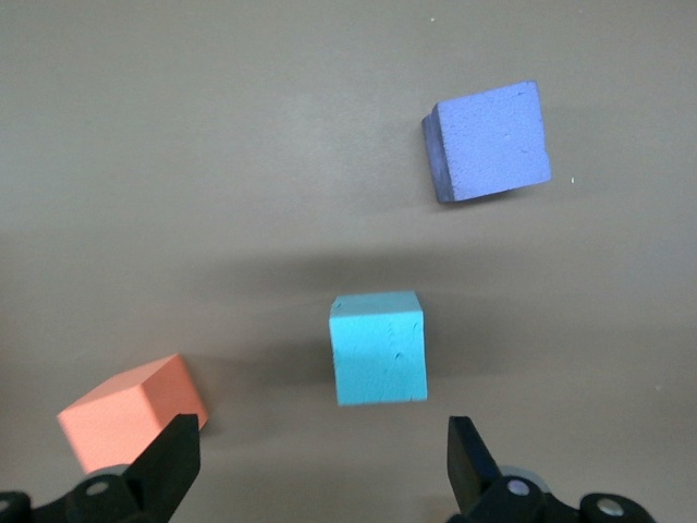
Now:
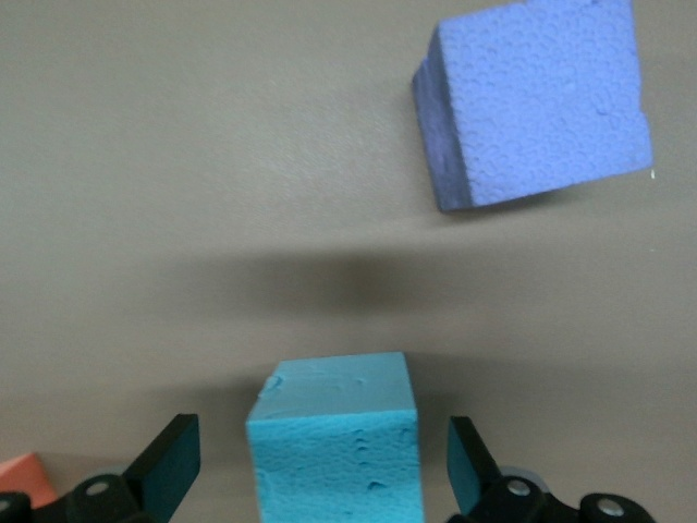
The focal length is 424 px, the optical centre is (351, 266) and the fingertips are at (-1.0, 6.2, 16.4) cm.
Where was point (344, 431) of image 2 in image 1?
[382, 324]
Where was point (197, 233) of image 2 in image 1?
[286, 215]
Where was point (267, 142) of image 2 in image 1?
[330, 158]
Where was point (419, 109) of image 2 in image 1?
[426, 139]
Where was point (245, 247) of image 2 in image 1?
[316, 224]
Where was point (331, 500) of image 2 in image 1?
[375, 364]
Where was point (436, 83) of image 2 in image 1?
[436, 130]
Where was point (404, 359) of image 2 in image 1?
[415, 294]
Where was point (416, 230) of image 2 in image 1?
[423, 214]
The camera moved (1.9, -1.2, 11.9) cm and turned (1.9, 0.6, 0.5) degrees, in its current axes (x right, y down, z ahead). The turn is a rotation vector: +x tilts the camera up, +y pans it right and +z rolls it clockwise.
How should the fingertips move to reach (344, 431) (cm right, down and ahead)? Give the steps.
Match in image 1: (382, 324)
Lens distortion: small
Without the rotation = (382, 324) rotated by (-1.9, -0.6, -0.5) degrees = (378, 338)
Disparity in y = 338 - 431 = -93 px
Pixels from centre = 338 - 266 = 72 px
Depth = (focal length * move down - pixels from centre * move ahead) / disparity = (424 * (-1.2) - 72 * 11.9) / (-93) = (-508.8 - 856.8) / (-93) = -1365.6 / (-93) = 14.7 cm
Right of the camera = (x - centre x) * depth / focal length = (344 - 351) * 14.7 / 424 = -0.2 cm
Down from the camera = (y - centre y) * depth / focal length = (431 - 266) * 14.7 / 424 = 5.7 cm
From the fingertips = (right, down, depth) - fingertips = (-0.2, 5.7, 14.7) - (-1.0, 6.2, 16.4) = (0.8, -0.5, -1.7) cm
Between the fingers? yes
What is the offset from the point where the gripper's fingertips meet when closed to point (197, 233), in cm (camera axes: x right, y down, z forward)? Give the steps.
Match in image 1: (286, 215)
Lens distortion: small
Without the rotation = (286, 215) rotated by (-1.9, -0.6, -0.5) degrees = (281, 230)
Disparity in x = 281 - 197 = 84 px
Pixels from centre = 281 - 351 = -70 px
Depth = (focal length * move right - pixels from centre * move ahead) / disparity = (424 * 1.9 - (-70) * 11.9) / 84 = (805.6 - (-833)) / 84 = 1638.6 / 84 = 19.5 cm
Right of the camera = (x - centre x) * depth / focal length = (197 - 351) * 19.5 / 424 = -7.1 cm
Down from the camera = (y - centre y) * depth / focal length = (233 - 266) * 19.5 / 424 = -1.5 cm
From the fingertips = (right, down, depth) - fingertips = (-7.1, -1.5, 19.5) - (-1.0, 6.2, 16.4) = (-6.1, -7.7, 3.1) cm
Between the fingers? no
